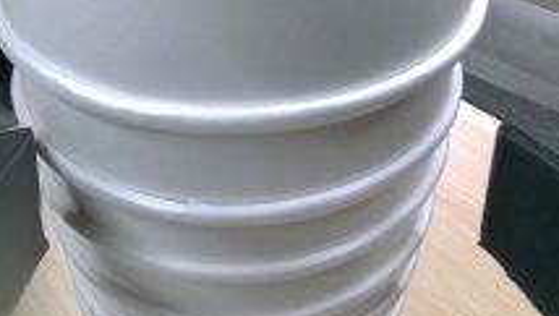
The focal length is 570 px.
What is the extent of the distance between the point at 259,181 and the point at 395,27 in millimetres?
25

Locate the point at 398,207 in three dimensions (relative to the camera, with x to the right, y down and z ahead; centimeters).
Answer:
(1.7, 0.7, 8.9)

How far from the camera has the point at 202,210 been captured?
7.4cm

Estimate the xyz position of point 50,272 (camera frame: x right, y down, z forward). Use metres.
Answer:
(-0.152, 0.077, 0.365)

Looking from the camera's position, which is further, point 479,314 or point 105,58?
point 479,314

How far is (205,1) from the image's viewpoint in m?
0.06

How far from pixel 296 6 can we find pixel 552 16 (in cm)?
205.4

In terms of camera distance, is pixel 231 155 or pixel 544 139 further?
pixel 544 139

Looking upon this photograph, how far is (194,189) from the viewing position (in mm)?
73

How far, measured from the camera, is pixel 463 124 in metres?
0.48

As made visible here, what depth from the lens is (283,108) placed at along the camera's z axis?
6.6 cm

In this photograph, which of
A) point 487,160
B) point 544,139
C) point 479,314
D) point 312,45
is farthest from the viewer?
point 487,160

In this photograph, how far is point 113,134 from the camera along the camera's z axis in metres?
0.07

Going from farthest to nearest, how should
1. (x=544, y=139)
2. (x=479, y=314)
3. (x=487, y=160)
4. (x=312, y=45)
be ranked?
(x=487, y=160), (x=479, y=314), (x=544, y=139), (x=312, y=45)

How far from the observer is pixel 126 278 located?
87 mm

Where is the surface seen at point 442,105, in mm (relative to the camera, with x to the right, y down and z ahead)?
(22, -7, 82)

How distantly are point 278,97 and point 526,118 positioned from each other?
63.76 inches

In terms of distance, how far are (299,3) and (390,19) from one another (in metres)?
0.01

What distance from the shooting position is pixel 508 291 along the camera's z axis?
0.37 meters

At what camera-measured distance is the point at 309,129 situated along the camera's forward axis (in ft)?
0.23

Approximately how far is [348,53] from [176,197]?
2.9 centimetres

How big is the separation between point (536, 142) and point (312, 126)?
0.139ft

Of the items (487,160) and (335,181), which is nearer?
(335,181)
